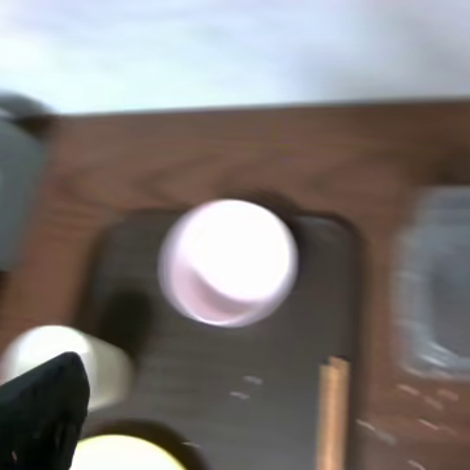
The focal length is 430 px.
Does the small white bowl at (229,250) lie within 220 millimeters of the gripper's fingertips in a direct line? Write 1 for yes and 0 for no.
Answer: 0
Quick check: is the dark brown serving tray at (222,398) left or right of the hand in the frame?
Answer: Left
Tell me whether the small white bowl at (229,250) needs to go down or up in the image to reach the dark brown serving tray at (222,398).
Answer: Down
